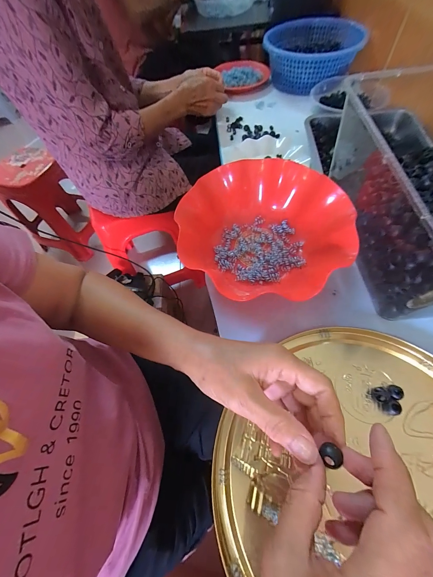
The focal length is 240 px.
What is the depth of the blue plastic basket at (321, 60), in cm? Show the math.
Endpoints: (263, 39), (368, 39)
Physical size ≈ 32.7 cm
Size in pixels = 368 - 263 = 105 px
Depth = focal length * physical size / size in pixels = 240 * 32.7 / 105 = 74.7 cm
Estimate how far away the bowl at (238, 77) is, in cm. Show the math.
Endpoints: (222, 78), (270, 72)
Physical size ≈ 16.2 cm
Size in pixels = sqrt((270 - 222)^2 + (78 - 72)^2) = 48 px
Depth = focal length * physical size / size in pixels = 240 * 16.2 / 48 = 81.0 cm
